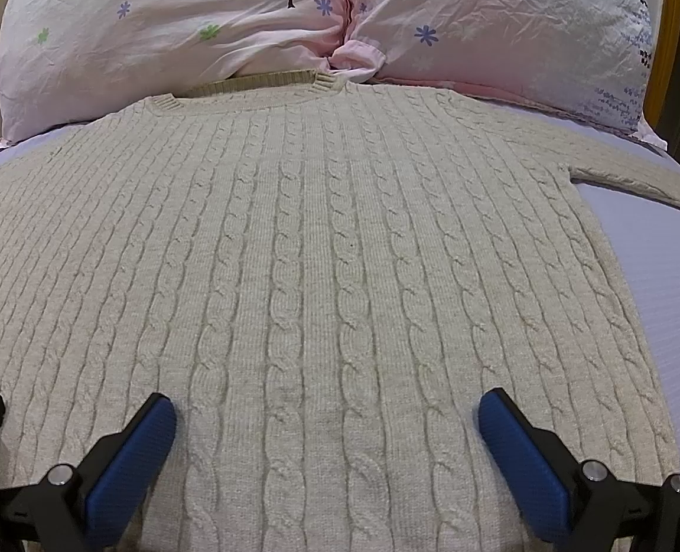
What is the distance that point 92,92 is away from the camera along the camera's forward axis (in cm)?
32.4

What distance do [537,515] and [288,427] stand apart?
0.077m

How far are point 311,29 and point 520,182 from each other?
0.985ft

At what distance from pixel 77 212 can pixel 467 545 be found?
0.274m

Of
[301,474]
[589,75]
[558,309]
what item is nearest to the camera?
[301,474]

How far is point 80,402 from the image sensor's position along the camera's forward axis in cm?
10.4

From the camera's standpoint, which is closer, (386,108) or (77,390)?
(77,390)

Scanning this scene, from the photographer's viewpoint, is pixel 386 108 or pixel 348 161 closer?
pixel 348 161

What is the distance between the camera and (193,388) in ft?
0.371

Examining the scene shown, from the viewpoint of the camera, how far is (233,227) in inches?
6.92

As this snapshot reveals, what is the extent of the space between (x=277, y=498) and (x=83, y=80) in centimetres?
47.4

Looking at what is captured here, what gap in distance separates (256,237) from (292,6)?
32.7 cm

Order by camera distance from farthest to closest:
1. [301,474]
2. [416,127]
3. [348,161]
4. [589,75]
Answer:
[589,75] → [416,127] → [348,161] → [301,474]

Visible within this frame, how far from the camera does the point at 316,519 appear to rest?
8.5cm

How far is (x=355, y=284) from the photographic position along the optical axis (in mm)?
150

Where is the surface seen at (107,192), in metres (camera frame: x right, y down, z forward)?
(-0.161, -0.062, 0.212)

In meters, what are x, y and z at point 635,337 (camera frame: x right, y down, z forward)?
(0.136, 0.025, 0.123)

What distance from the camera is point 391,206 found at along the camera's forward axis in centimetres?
18.9

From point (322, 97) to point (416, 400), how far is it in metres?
0.310

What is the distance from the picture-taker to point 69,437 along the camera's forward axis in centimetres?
9.4

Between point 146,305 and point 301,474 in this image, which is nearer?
point 301,474

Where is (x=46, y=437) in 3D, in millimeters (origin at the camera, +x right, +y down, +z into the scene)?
(-109, 58, 92)

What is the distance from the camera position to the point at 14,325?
129mm
